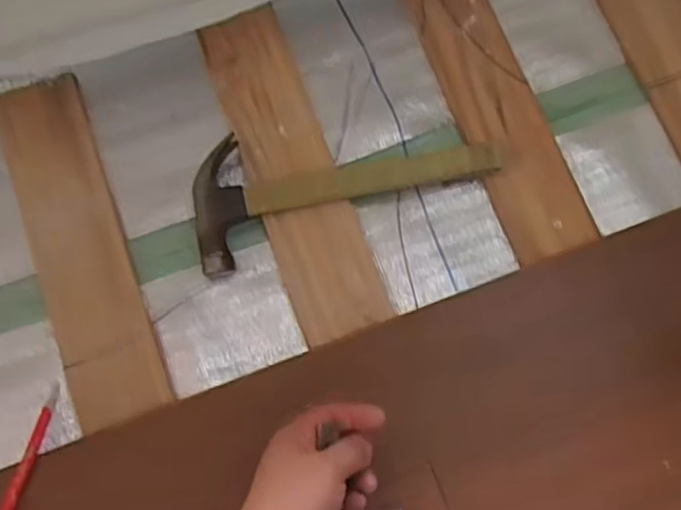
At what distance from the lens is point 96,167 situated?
658mm

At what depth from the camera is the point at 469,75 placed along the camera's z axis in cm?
68.2

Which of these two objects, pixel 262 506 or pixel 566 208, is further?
pixel 566 208

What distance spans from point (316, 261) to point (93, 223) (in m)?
0.211

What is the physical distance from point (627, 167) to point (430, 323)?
0.257m

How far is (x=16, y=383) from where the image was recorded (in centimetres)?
60.6

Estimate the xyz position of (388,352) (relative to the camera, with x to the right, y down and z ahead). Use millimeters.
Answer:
(43, 86, 606)

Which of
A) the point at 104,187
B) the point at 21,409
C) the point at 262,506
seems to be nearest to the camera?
the point at 262,506

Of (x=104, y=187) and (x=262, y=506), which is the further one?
(x=104, y=187)

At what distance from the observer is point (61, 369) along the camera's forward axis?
60.7 cm

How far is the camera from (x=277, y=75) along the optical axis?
681 millimetres

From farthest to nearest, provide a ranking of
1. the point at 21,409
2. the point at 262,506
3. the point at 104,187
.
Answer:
the point at 104,187
the point at 21,409
the point at 262,506

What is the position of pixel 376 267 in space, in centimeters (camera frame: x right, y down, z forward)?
(3.3, 1.1, 63.4)

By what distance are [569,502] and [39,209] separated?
0.545 metres

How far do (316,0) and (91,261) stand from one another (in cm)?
34.9

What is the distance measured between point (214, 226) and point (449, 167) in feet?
0.737

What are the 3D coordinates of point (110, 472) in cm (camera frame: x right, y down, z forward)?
(-19.5, 18.5, 58.2)

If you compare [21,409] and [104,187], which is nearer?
[21,409]

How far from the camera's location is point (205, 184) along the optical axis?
0.630 metres

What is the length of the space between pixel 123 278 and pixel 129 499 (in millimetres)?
194

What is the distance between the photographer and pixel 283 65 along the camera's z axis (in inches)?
26.94

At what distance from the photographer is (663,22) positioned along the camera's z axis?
2.314 ft

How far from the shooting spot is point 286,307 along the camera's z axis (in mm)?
628
